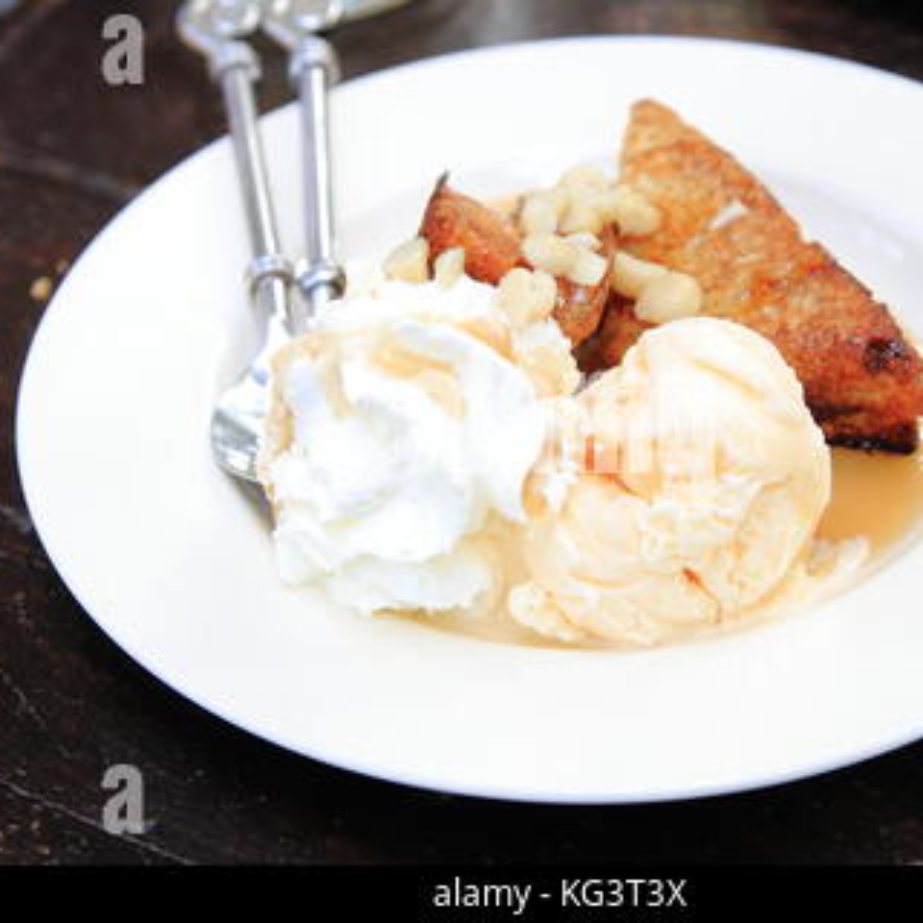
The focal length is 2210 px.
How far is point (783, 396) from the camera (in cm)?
45.0
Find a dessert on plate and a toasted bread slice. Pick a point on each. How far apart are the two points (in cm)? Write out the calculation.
Dessert on plate: at (601, 454), depth ≈ 44.7 cm
Toasted bread slice: at (768, 284), depth ≈ 51.9 cm
Difference in the image plane ≈ 5.7 cm
Depth difference = 51.9 − 44.7 = 7.2 cm
Straight-line distance = √(difference in the image plane² + depth difference²) = √(5.7² + 7.2²) = 9.2 cm
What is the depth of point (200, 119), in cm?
63.7
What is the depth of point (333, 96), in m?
0.595
